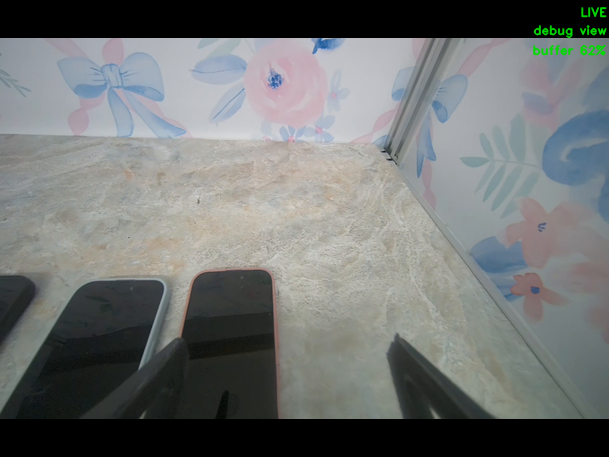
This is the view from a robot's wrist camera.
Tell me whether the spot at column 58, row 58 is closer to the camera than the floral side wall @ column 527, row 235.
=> no
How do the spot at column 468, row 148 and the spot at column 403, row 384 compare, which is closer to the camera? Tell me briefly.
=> Going with the spot at column 403, row 384.
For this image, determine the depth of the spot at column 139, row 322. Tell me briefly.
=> Roughly 16.5 cm.
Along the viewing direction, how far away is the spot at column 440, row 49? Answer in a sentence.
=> It's about 33.2 cm away.
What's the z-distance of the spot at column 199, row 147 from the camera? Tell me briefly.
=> Depth: 35.8 cm.
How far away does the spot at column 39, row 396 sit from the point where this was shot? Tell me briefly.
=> Maybe 13.3 cm.
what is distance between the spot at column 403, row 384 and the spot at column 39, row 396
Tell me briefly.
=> About 21.2 cm apart.
